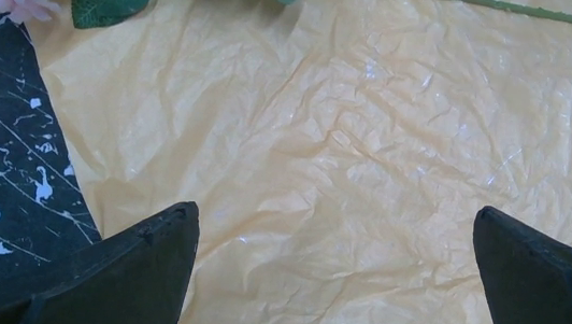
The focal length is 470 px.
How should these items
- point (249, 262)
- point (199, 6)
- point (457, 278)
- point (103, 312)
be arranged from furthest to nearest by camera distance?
1. point (199, 6)
2. point (457, 278)
3. point (249, 262)
4. point (103, 312)

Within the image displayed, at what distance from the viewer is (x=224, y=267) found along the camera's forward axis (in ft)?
0.896

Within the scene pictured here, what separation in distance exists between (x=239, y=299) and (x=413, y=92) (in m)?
0.178

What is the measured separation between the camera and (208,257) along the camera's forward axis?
0.890 feet

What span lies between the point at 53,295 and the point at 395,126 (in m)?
0.260

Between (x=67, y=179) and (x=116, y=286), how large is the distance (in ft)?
0.736

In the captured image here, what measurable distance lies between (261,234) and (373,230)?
72mm

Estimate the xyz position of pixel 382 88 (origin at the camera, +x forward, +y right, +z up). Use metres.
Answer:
(0.316, 0.067, 0.051)

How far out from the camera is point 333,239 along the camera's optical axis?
28.9 cm

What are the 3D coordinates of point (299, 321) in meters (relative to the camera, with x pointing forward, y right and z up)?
(0.280, 0.009, -0.095)

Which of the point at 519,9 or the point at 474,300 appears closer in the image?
the point at 474,300

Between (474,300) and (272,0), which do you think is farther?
(272,0)

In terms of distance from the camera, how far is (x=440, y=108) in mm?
316

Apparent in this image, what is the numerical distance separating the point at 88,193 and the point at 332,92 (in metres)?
0.167

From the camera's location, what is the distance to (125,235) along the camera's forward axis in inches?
4.60

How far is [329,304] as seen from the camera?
283mm

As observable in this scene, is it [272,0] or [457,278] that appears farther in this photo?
[272,0]

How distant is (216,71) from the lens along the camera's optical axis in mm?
315

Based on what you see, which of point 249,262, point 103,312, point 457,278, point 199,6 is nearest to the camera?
point 103,312

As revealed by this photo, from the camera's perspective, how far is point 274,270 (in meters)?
0.277

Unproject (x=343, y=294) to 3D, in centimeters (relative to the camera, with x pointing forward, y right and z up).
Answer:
(28.5, 3.6, -8.1)

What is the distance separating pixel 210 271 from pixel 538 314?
20.4cm

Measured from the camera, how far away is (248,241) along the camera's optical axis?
0.907ft
